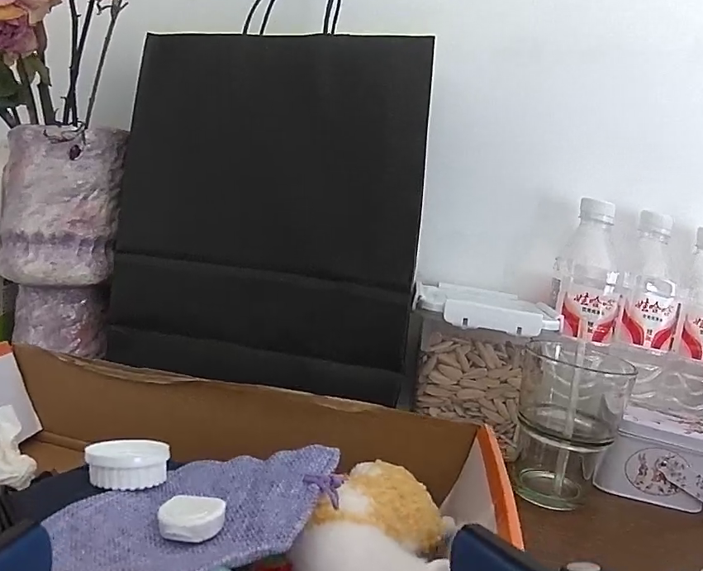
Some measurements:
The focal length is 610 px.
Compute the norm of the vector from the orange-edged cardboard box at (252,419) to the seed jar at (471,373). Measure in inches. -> 7.5in
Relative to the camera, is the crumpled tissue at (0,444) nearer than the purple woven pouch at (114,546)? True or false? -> false
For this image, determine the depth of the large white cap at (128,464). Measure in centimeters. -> 25.4cm
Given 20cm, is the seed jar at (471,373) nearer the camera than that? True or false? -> false
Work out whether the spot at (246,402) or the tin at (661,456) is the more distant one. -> the tin at (661,456)
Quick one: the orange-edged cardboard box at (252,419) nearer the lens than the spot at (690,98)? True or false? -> true
